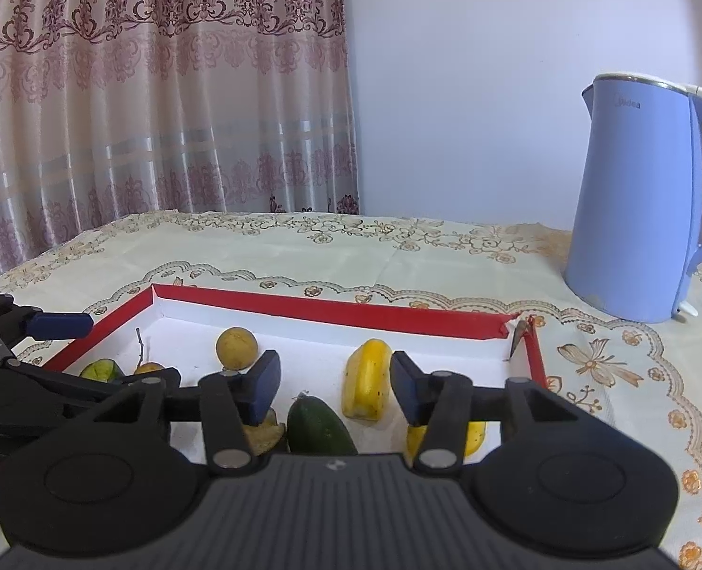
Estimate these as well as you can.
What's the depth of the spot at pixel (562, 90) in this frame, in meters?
Roughly 0.706 meters.
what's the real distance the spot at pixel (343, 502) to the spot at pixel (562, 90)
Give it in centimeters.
102.7 centimeters
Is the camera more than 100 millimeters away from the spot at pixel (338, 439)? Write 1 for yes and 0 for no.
1
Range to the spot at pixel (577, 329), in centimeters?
Close to 25.5 centimeters.
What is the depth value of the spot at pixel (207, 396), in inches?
3.1 inches or so.
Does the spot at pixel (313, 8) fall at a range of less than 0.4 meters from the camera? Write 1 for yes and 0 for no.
0
